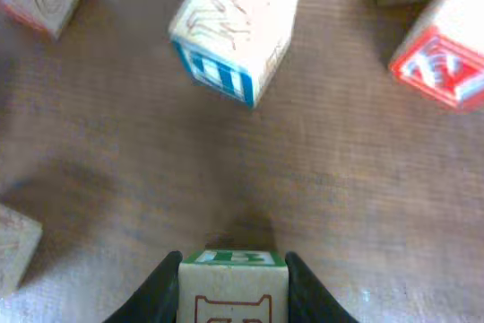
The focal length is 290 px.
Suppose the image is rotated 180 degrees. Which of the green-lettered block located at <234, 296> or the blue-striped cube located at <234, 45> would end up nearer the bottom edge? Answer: the blue-striped cube
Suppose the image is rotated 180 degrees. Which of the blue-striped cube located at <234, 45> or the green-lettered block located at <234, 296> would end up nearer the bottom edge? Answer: the blue-striped cube
